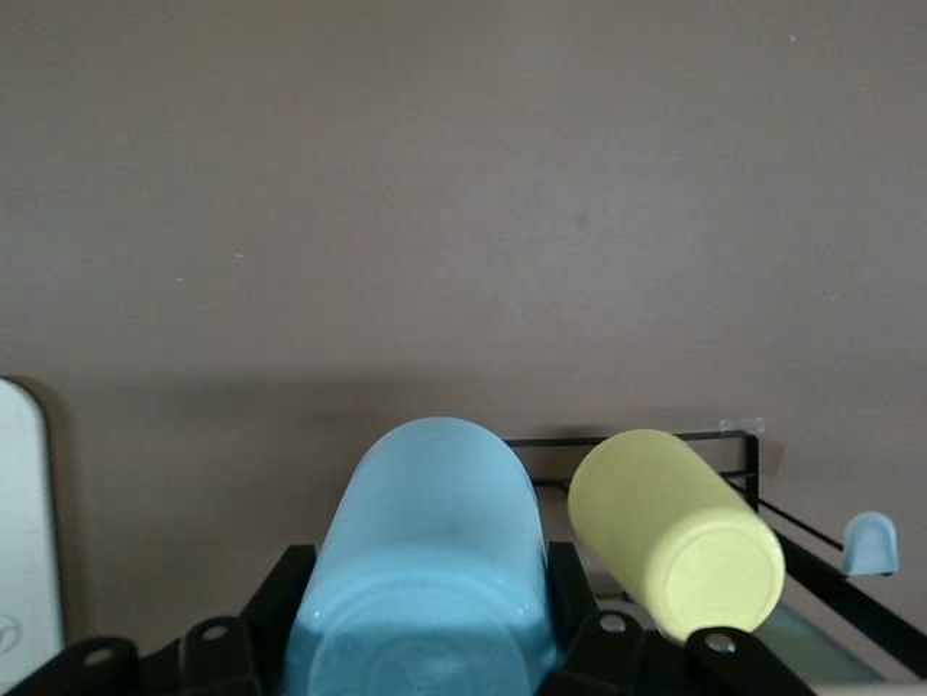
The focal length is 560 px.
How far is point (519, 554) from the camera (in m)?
0.132
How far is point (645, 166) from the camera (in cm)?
36.0
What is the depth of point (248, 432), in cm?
36.2
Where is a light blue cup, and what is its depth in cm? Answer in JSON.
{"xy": [428, 558], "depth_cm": 11.9}
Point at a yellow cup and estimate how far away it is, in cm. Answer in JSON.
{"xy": [672, 531], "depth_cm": 21.0}
